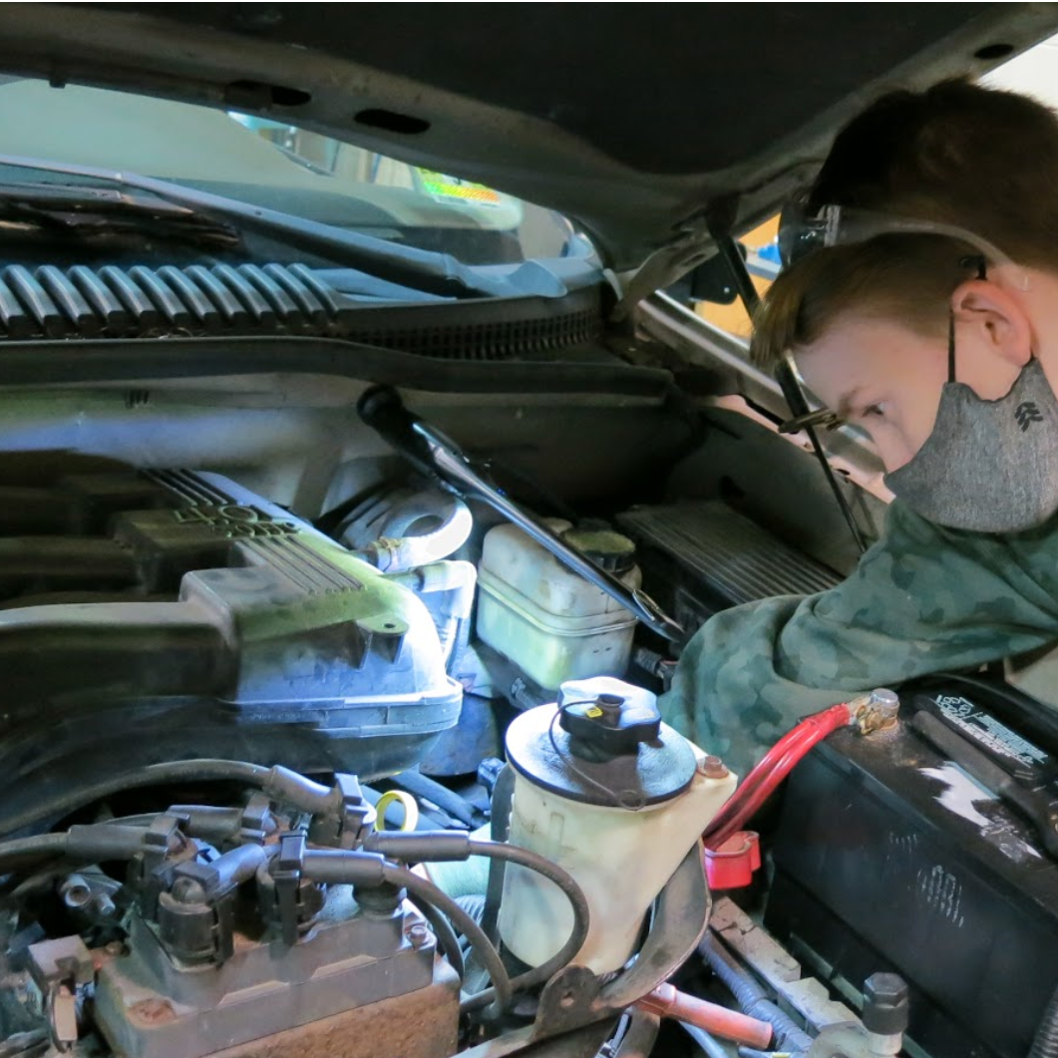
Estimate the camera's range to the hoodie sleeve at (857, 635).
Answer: roughly 971 mm
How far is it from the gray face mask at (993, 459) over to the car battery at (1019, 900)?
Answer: roughly 250 mm
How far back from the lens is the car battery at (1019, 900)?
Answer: roughly 757 mm
